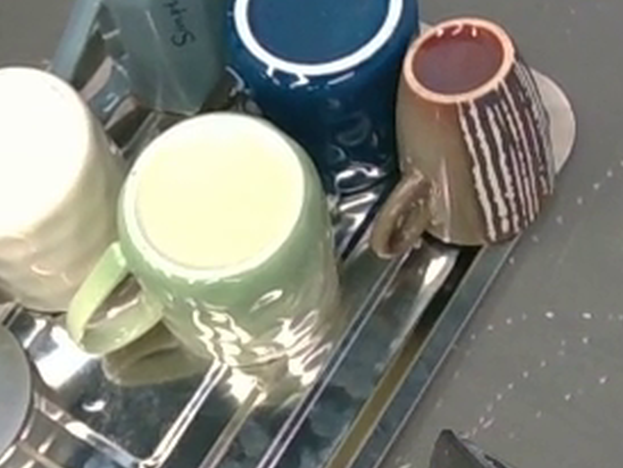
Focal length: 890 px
In this image, the depth of the spot at pixel x=351, y=282 is roughly 42.3 centimeters.
Looking through the camera, the spot at pixel x=544, y=303 is about 41.3 centimeters away.
Between the spot at pixel x=544, y=303 and the spot at pixel x=437, y=246, the distance is 5.4 centimeters.
The image puts the spot at pixel x=439, y=373 at a depth of 40.2 centimeters.
